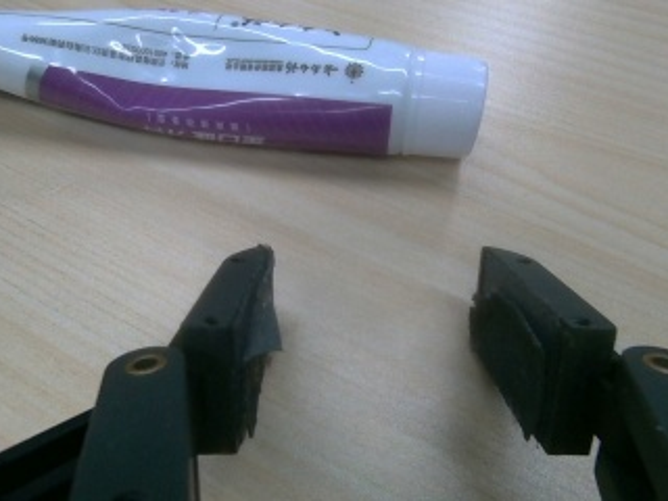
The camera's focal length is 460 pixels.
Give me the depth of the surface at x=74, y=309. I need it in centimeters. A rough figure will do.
12 cm
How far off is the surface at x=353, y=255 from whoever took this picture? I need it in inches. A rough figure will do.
5 in
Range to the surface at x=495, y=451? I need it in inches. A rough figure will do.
4 in
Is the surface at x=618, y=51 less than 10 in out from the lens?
Yep
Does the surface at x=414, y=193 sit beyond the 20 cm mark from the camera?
Nope
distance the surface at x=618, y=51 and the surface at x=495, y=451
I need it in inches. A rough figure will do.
6 in
